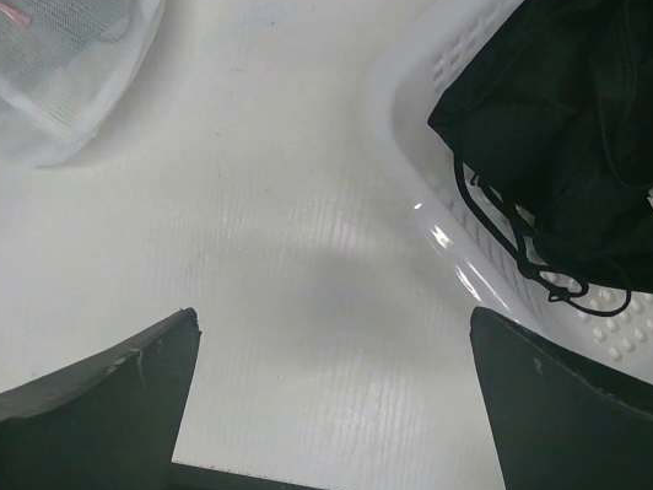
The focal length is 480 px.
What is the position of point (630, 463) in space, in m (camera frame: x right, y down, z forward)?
(0.044, 0.032, 0.067)

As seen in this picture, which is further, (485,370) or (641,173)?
(641,173)

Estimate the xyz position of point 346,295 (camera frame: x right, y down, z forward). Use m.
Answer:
(0.013, 0.033, 0.311)

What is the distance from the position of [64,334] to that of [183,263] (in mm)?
100

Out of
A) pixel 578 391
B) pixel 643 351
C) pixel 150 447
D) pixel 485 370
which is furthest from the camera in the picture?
pixel 643 351

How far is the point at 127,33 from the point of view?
285 mm

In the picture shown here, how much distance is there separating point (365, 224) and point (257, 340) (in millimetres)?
105

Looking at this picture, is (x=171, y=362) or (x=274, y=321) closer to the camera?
(x=171, y=362)

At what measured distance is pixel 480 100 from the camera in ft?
0.768

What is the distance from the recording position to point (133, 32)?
288 millimetres

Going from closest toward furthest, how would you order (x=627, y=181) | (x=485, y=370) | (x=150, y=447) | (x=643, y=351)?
(x=150, y=447)
(x=485, y=370)
(x=627, y=181)
(x=643, y=351)

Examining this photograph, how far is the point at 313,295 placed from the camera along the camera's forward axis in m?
0.314

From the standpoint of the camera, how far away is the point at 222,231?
0.319m

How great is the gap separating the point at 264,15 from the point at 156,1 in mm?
66

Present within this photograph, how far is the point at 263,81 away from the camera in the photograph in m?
0.316

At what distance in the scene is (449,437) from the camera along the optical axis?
30.5cm

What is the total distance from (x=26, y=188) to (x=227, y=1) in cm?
18.6

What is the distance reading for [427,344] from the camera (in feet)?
1.004

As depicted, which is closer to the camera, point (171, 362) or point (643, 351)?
point (171, 362)

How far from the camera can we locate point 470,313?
30.3cm

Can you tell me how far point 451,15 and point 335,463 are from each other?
0.270 m

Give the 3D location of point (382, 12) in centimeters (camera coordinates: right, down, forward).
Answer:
(3.6, -14.7, 30.7)

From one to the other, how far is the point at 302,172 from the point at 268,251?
5.6 cm
